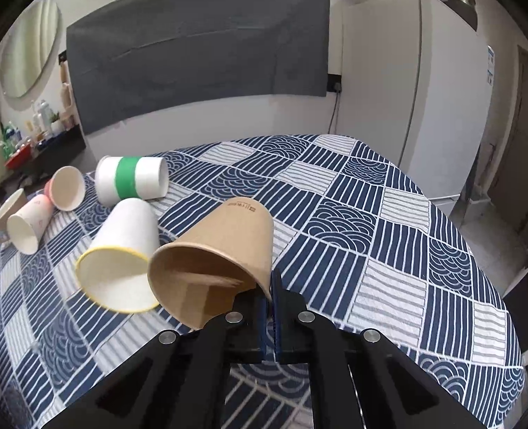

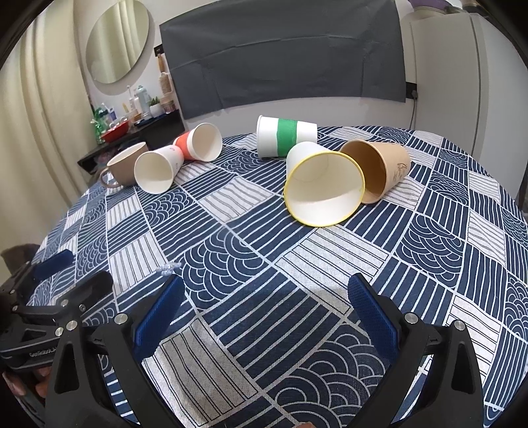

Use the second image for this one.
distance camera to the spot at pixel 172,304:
9.5 centimetres
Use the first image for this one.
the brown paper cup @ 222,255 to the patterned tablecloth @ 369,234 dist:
18.1 centimetres
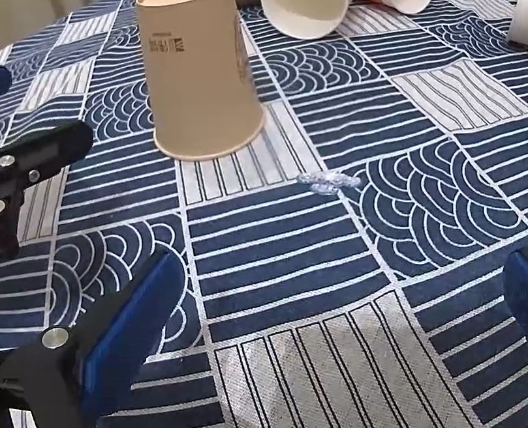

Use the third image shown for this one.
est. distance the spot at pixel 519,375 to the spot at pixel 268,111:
20.1 centimetres
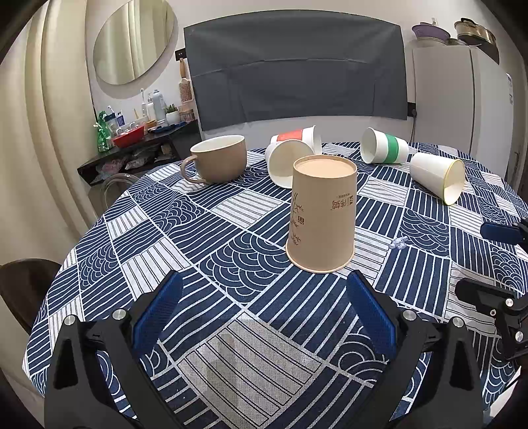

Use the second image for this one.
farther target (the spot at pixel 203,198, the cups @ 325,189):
The spot at pixel 203,198
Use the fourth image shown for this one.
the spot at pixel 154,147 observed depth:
79.7 centimetres
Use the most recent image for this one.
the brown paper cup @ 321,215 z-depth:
14.7 centimetres
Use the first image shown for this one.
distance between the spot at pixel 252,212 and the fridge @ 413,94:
62.4 centimetres
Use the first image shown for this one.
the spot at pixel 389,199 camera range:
26.2 centimetres
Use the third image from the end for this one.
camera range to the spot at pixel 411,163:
26.2 centimetres
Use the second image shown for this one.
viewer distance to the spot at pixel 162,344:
12.3 centimetres
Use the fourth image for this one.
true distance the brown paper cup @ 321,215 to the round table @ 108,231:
32.9 centimetres
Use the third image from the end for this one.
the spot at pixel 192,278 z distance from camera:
17.0 centimetres
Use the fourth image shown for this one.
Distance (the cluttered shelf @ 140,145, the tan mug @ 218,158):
64.2 centimetres
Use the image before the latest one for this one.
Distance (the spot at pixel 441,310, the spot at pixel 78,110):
27.7 centimetres
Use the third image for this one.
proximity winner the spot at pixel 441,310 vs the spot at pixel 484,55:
The spot at pixel 441,310
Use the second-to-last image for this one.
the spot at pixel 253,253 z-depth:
17.4 centimetres
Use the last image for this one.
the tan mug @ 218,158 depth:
31.3 centimetres
